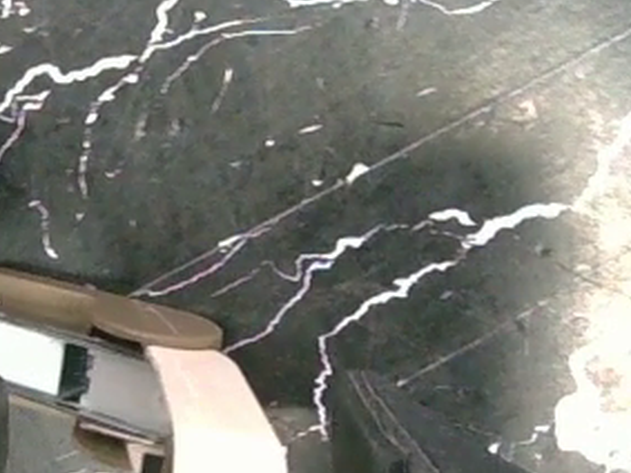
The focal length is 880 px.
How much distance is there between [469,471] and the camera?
9.8 cm

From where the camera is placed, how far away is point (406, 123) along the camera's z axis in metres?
0.172

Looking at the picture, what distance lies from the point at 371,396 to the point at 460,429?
51mm

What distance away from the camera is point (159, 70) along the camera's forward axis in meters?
0.180

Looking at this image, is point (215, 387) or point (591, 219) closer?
point (215, 387)

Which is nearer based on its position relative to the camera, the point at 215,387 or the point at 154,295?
the point at 215,387

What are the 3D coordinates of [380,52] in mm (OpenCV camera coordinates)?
(12, -35, 173)

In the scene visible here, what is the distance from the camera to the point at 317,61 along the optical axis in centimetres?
17.5

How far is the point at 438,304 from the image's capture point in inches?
6.81

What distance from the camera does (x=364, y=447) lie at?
11.9cm

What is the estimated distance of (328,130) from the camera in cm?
17.5

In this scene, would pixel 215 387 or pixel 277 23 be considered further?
pixel 277 23

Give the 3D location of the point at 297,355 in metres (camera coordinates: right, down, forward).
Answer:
(-0.004, 0.024, 0.178)

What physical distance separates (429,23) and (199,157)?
0.052 metres

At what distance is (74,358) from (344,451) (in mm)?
52

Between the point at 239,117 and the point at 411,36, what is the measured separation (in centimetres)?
3.6

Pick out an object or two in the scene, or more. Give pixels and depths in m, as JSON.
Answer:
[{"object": "stapler", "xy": [101, 384], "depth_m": 0.151}]

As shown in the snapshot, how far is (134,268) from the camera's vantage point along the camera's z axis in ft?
0.602
